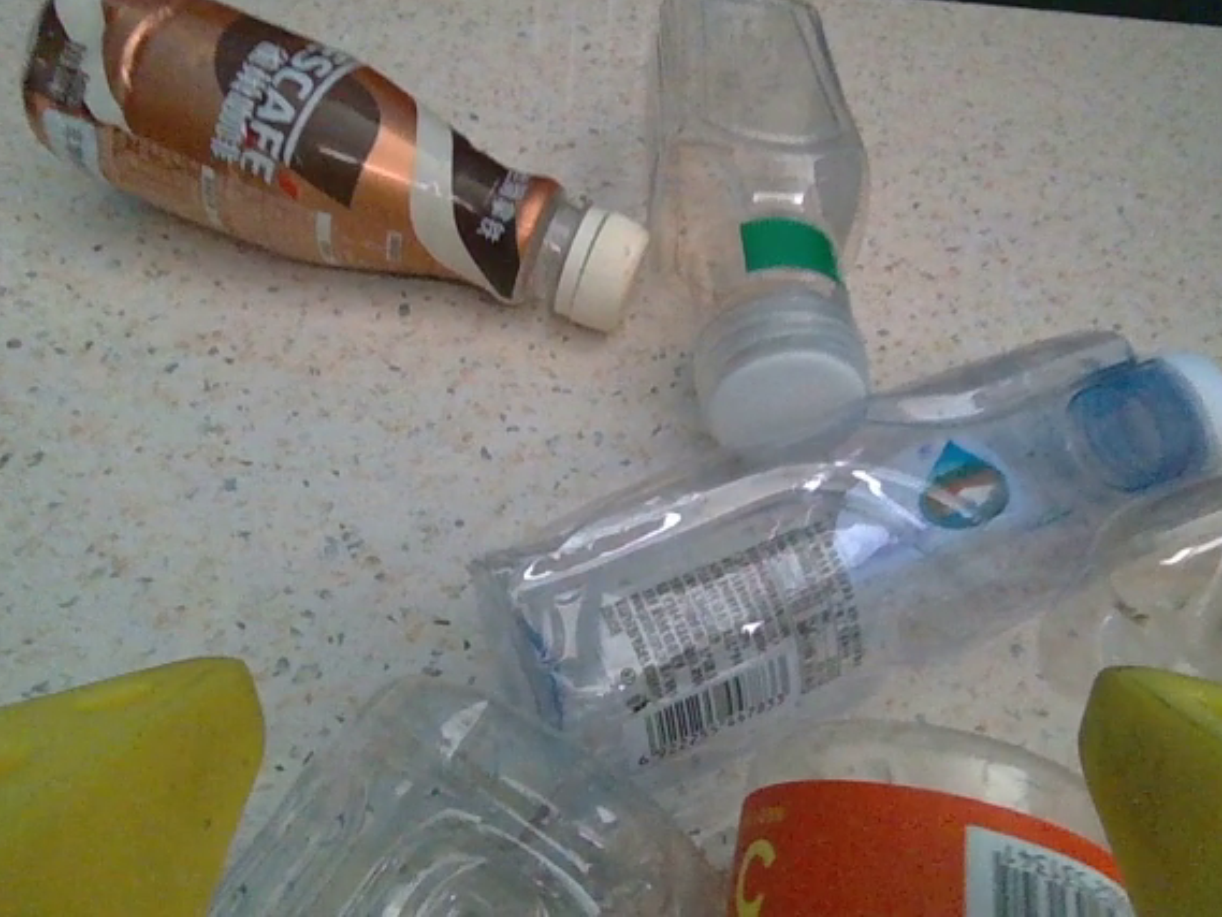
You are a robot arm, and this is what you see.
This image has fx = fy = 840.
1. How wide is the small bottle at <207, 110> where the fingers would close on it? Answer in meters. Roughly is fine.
It's about 0.05 m across.
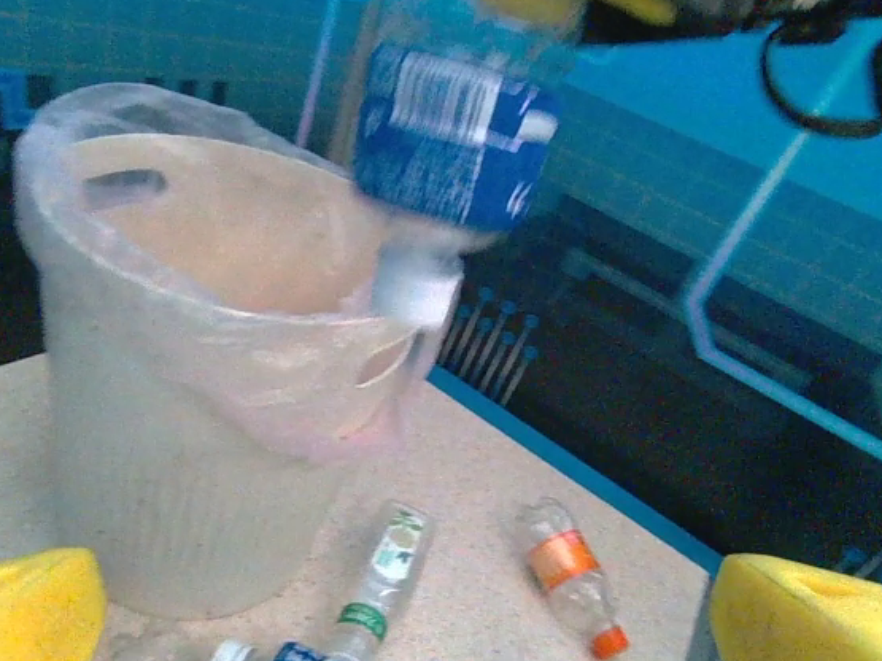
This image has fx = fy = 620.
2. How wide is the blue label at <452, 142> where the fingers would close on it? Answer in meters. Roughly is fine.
It's about 0.06 m across.
